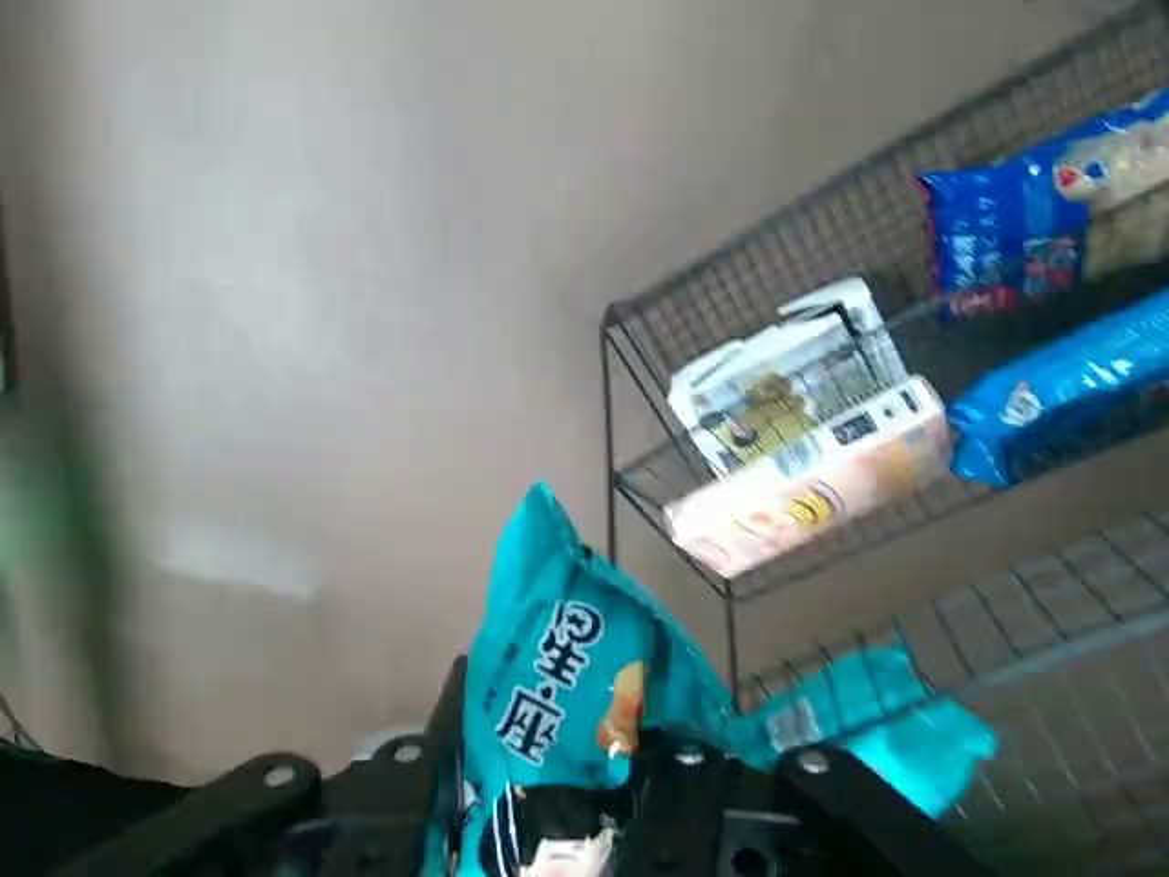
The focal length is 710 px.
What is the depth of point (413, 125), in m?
0.526
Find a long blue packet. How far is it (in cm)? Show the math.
Location: (1062, 388)
Opposite edges: (1041, 349), (1090, 426)
Size in pixels = √((1090 - 1041)² + (426 - 349)²) = 91 px
Physical size ≈ 4.5 cm
Depth = focal length × physical size / size in pixels = 710 × 4.5 / 91 = 35.1 cm
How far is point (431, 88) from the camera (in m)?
0.514
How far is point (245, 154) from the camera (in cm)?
55.3
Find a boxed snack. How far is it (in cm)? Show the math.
Location: (879, 452)
Opposite edges: (683, 548), (945, 418)
Size in pixels = √((945 - 683)² + (548 - 418)²) = 292 px
Physical size ≈ 15.1 cm
Depth = focal length × physical size / size in pixels = 710 × 15.1 / 292 = 36.7 cm
